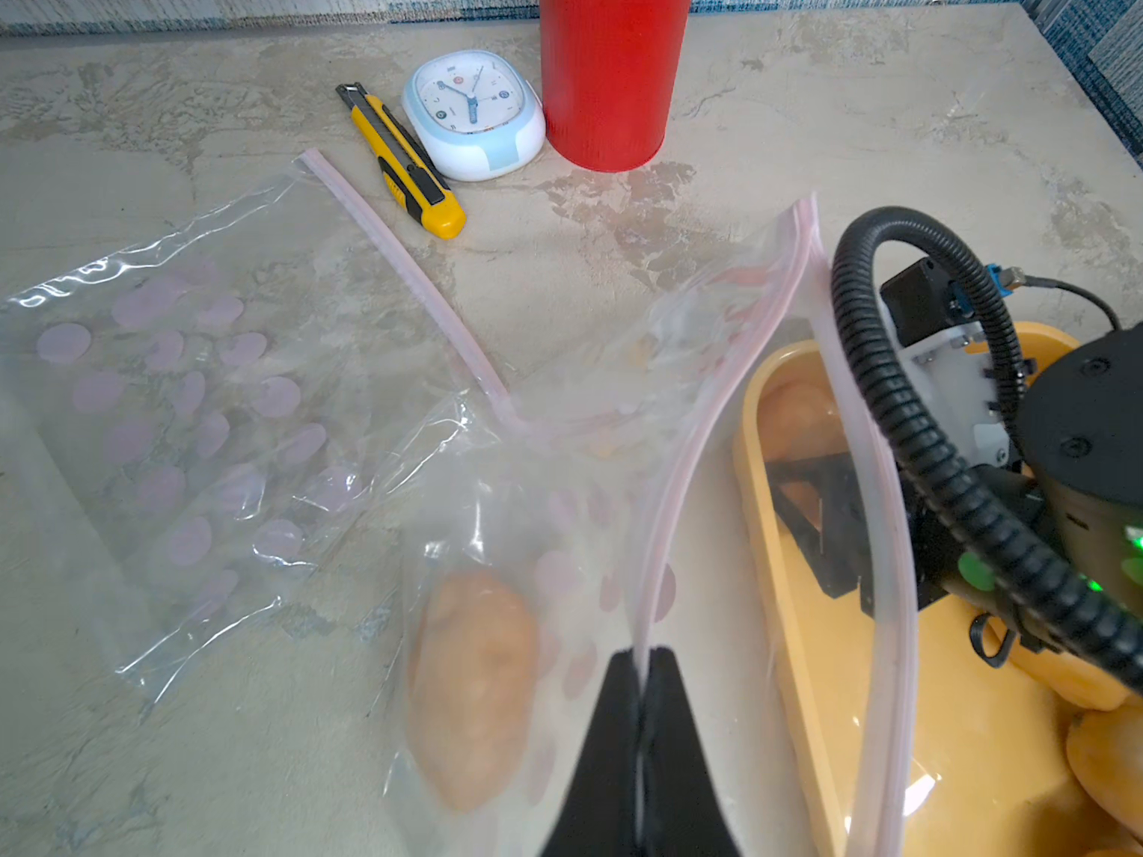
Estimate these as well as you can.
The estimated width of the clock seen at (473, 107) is 3.7 inches.
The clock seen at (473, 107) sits 15.2 inches from the camera.
